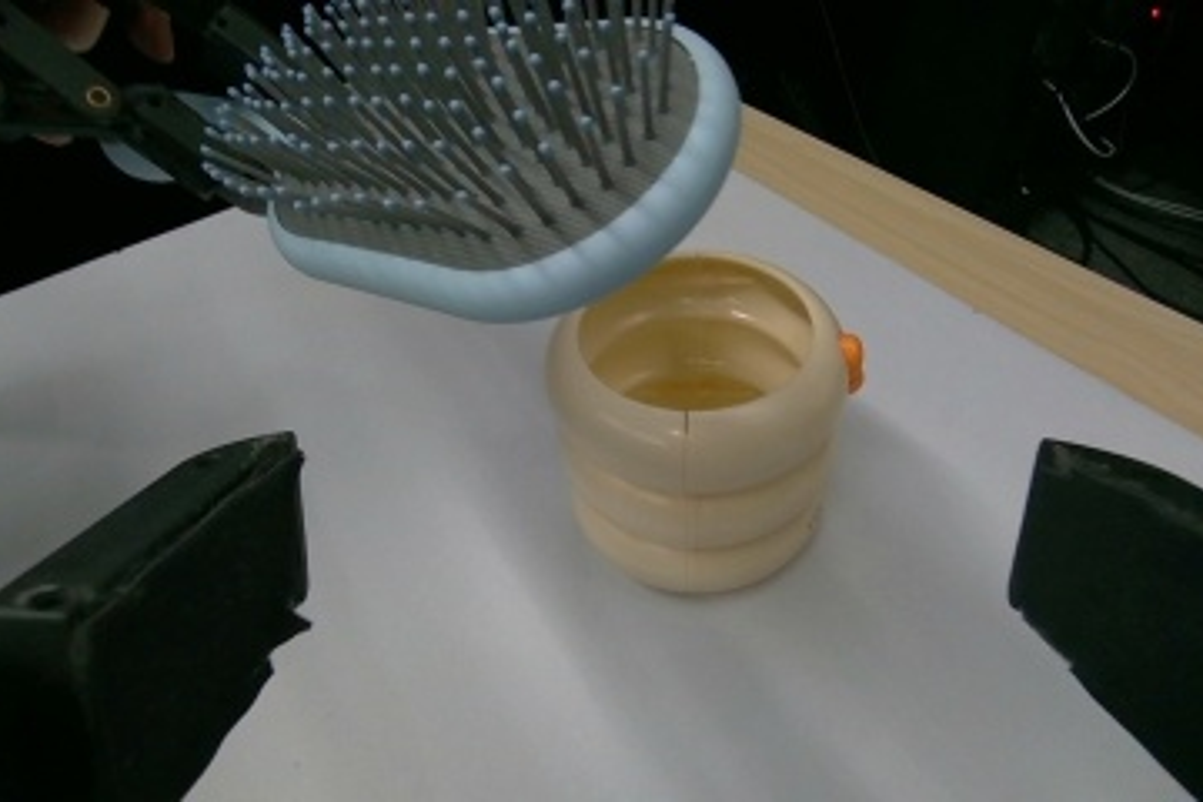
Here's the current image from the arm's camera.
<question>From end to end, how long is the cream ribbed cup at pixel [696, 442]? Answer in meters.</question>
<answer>0.125</answer>
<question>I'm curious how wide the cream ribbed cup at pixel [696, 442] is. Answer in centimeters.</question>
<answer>8.8</answer>
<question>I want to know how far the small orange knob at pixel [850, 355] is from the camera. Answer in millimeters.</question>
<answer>237</answer>
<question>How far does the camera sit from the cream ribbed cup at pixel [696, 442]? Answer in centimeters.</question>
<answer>21.6</answer>
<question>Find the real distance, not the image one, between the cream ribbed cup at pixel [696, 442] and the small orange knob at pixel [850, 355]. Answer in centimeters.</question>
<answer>6.4</answer>
